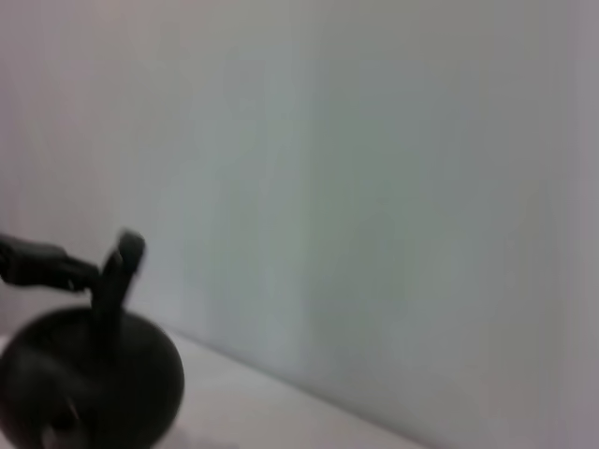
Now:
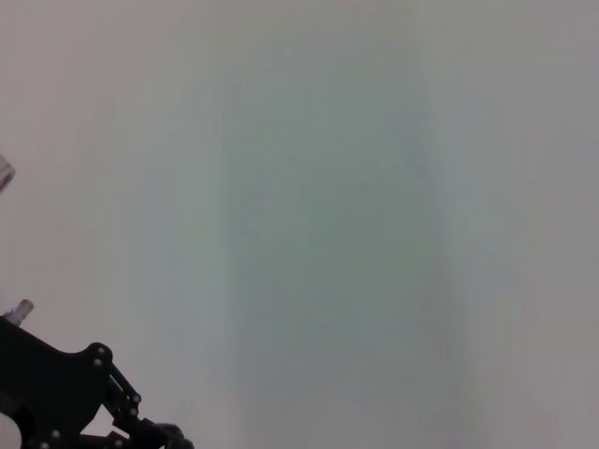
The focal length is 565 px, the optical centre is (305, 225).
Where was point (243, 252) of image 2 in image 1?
[324, 138]
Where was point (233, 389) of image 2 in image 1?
[300, 280]
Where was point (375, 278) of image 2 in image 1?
[474, 179]
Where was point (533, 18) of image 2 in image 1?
out of view
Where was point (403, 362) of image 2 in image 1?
[492, 275]
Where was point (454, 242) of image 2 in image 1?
[580, 145]
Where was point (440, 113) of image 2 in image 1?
out of view
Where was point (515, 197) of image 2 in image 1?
out of view
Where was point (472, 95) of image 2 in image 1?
out of view
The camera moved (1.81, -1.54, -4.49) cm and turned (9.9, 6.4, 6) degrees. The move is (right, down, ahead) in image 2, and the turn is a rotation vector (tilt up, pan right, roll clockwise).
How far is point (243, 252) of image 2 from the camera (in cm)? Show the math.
In image 1: (324, 138)
Lens distortion: small
Without the rotation = (324, 138) rotated by (-9.9, -6.4, -6) degrees = (257, 238)
Shift in x = 257 - 243 = 14 px
Pixels from centre = 257 - 305 = -48 px
Depth = (focal length * move right - pixels from centre * move ahead) / shift = (565 * 1.81 - (-48) * (-4.49)) / 14 = (1022.65 - 215.52) / 14 = 807.13 / 14 = 57.7 cm
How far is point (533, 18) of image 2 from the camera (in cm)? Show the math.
In image 1: out of view, so can't triangulate
Depth: about 39.8 cm
